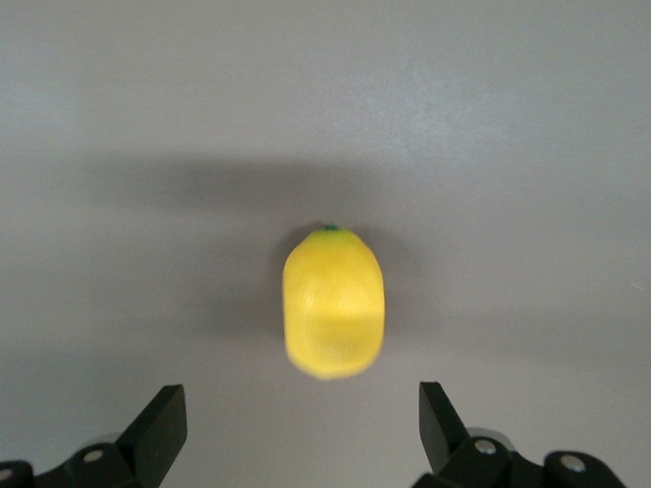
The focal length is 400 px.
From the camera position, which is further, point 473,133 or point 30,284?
point 30,284

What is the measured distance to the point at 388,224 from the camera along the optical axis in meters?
0.245

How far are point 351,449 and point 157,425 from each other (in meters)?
0.200

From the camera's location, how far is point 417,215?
243mm

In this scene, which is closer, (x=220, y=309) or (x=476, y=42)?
(x=476, y=42)

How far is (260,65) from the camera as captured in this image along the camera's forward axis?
0.741 feet

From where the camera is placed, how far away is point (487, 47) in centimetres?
21.9

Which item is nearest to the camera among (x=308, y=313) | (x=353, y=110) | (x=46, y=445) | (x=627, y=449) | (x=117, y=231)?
(x=308, y=313)

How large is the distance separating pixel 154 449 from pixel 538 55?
10.20 inches

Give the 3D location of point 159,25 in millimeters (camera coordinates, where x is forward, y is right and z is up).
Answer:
(223, -94, 124)

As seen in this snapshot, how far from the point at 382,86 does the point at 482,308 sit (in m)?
0.151

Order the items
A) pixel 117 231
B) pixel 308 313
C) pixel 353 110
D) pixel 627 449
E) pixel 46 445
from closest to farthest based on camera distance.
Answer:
pixel 308 313 → pixel 353 110 → pixel 117 231 → pixel 627 449 → pixel 46 445

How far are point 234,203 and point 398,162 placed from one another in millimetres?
103

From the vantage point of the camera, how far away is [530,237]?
24.3 centimetres

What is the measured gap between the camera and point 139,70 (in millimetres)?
230

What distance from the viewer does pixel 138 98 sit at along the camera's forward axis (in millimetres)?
233

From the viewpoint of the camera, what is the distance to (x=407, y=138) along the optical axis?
0.763 feet

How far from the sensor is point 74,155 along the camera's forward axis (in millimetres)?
243

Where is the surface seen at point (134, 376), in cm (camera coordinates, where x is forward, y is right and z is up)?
(27.9, -13.5, -9.4)

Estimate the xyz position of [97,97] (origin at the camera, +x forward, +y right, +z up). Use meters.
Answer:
(0.234, -0.135, 0.087)

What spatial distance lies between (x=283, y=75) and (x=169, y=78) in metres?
0.066

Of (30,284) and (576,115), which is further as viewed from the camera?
(30,284)
